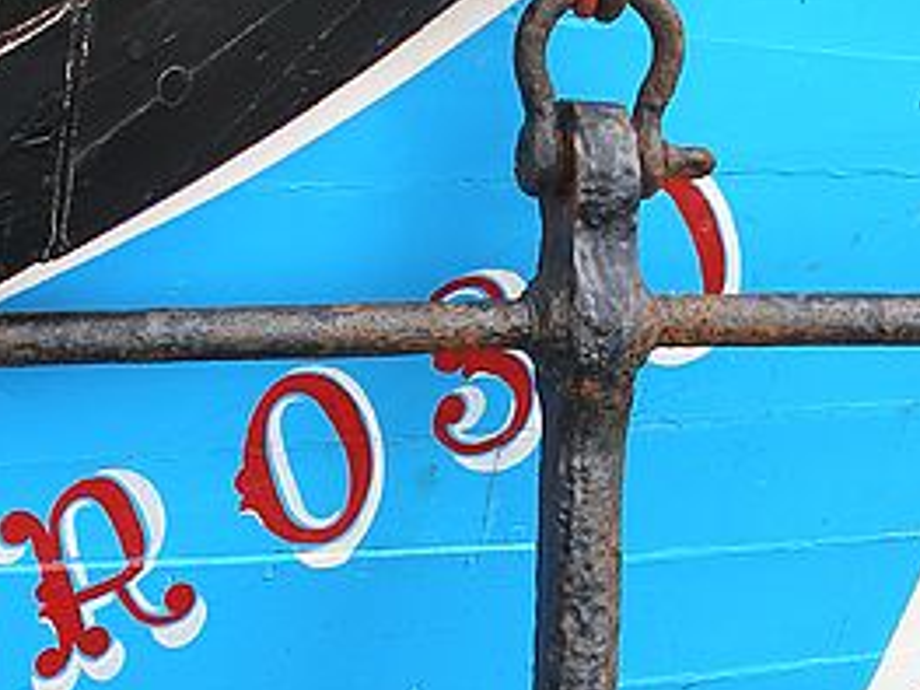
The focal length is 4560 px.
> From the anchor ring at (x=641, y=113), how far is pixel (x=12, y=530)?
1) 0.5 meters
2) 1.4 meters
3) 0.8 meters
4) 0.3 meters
3
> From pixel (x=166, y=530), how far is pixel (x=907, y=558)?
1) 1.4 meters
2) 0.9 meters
2
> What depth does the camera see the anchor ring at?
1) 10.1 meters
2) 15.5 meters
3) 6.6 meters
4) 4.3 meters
4
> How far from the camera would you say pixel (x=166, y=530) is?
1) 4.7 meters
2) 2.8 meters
1
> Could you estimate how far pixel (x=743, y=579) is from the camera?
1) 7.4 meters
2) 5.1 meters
2
